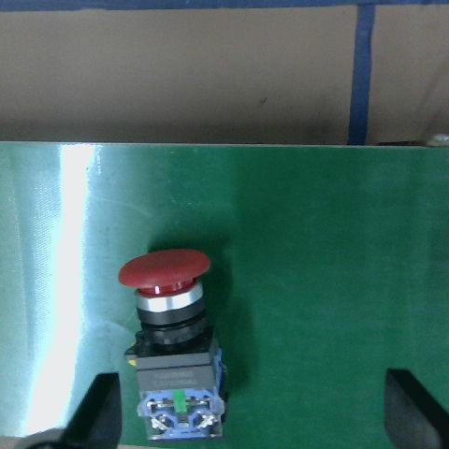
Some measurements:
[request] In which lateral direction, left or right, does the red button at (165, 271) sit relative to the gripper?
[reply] left
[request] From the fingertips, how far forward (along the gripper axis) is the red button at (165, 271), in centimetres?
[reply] 1.0
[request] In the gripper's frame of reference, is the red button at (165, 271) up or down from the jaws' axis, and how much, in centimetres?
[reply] 3.9 up
